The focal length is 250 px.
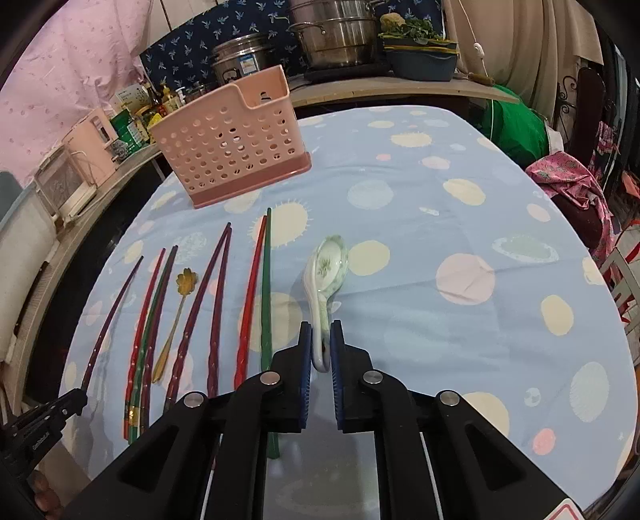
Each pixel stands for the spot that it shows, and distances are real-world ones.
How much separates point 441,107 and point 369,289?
25.53 inches

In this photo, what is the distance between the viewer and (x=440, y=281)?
0.165 metres

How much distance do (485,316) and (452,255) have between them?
2.23 inches

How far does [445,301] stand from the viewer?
6.10 inches

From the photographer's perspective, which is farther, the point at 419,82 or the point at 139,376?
the point at 419,82

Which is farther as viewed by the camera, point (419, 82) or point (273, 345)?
point (419, 82)

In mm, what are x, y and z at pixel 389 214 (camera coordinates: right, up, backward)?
(63, 50, -219)

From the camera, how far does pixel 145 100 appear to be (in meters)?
0.778

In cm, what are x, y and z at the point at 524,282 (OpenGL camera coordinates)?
(15.7, -1.1, -14.4)

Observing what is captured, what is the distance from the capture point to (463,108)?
543 millimetres

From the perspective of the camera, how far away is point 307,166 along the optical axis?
0.308 metres

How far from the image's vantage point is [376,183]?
0.830 ft

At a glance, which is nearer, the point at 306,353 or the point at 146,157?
the point at 306,353

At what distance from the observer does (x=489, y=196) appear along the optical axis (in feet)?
0.685

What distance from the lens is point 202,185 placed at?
30.4cm

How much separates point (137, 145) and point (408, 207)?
3.120 feet

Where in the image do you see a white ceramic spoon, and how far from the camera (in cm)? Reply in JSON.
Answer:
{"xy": [326, 272], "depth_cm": 15.9}

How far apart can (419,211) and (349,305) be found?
114 mm
